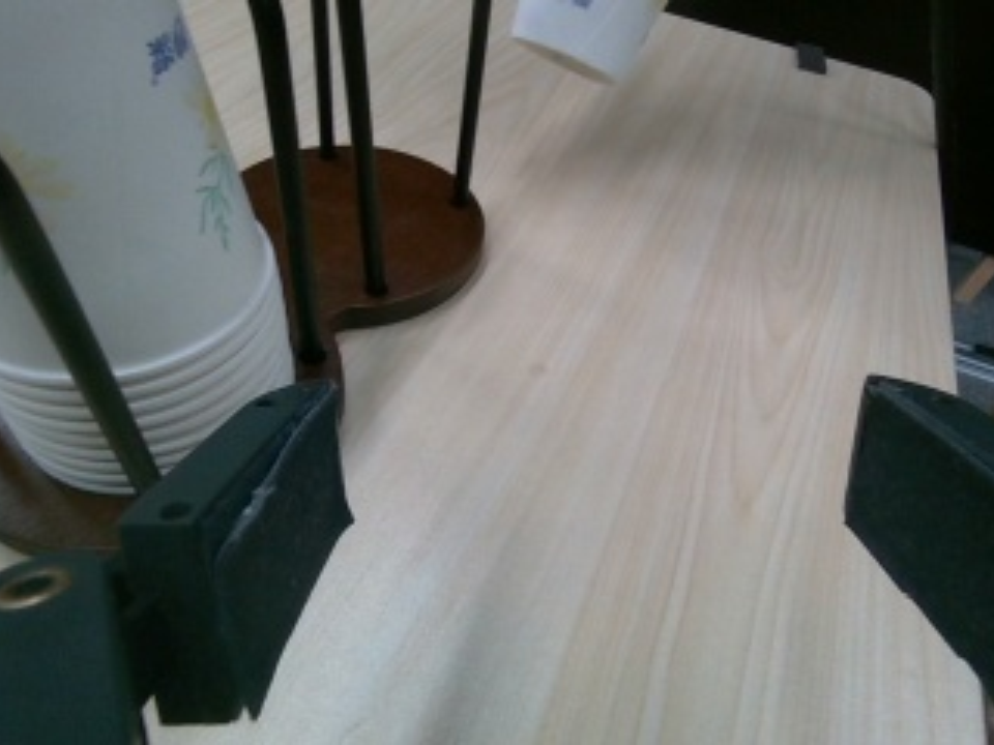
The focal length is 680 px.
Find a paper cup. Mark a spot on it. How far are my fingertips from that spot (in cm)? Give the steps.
Where the fingertips would meet: at (589, 417), depth ≈ 11.4 cm
Paper cup: at (579, 35), depth ≈ 26.7 cm
Ahead = object depth − fingertip depth = 26.7 − 11.4 = 15.3 cm
Right of the fingertips ≈ 0.9 cm
Down from the fingertips ≈ -14.2 cm
Total distance = √(ahead² + right² + down²) = √(15.3² + 0.9² + (-14.2)²) = 20.9 cm
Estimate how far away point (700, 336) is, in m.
0.263
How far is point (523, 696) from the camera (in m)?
0.165
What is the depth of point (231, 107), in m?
0.332
